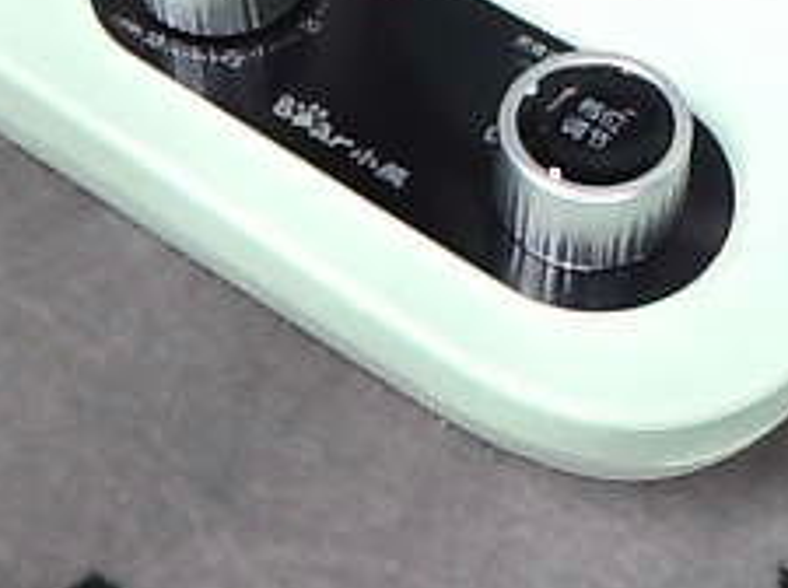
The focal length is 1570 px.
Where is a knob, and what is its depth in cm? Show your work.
Pixel: (597, 131)
Edge pixels: (595, 54), (595, 267)
Apparent size = 267 − 54 = 213 px
True size ≈ 3.7 cm
Distance from the camera = focal length × true size ÷ apparent size = 1570 × 3.7 ÷ 213 = 27.3 cm
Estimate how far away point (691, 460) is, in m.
0.266
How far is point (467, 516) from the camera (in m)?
0.305
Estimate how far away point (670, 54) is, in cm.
29.7
